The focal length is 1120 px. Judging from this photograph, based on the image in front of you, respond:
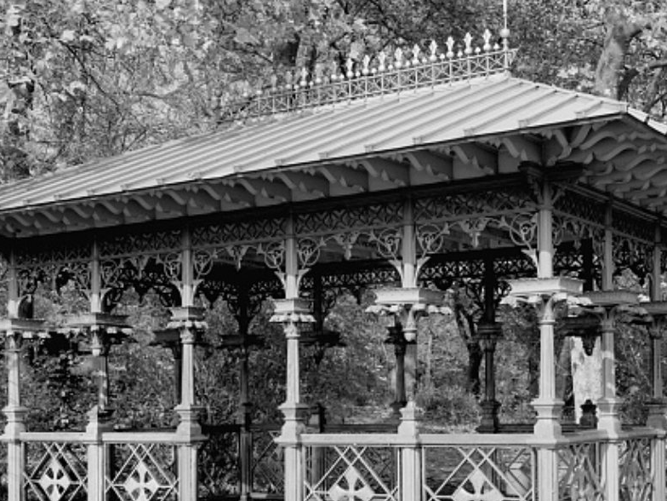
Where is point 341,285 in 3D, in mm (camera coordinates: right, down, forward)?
(106, 453, 14701)

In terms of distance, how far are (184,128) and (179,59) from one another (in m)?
1.34

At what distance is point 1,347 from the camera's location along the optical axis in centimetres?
1602

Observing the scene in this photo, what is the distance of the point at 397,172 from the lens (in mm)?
9622

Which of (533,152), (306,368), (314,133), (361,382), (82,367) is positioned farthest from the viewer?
(361,382)

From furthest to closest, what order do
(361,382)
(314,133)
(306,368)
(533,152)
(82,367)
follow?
(361,382), (306,368), (82,367), (314,133), (533,152)

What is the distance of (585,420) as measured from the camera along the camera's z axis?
12211 mm

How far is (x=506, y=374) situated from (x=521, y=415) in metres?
1.62

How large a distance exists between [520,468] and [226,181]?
6186 mm

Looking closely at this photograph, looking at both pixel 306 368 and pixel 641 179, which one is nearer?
pixel 641 179

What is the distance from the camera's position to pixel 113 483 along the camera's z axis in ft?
39.2

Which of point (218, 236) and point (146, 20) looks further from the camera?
point (146, 20)

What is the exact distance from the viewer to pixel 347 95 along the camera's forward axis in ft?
42.5

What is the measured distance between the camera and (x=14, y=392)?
12615 mm

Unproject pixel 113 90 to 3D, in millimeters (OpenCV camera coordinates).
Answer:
(-4151, -3011, 21173)

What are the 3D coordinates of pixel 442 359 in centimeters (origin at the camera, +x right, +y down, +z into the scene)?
(340, 340, 3470)

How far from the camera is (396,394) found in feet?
46.8

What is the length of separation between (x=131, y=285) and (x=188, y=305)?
7.40 feet

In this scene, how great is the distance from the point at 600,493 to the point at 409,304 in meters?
2.37

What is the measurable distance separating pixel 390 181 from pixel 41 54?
30.4 ft

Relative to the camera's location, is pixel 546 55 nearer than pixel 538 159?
No

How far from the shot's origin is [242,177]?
983 centimetres

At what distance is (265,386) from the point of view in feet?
67.0
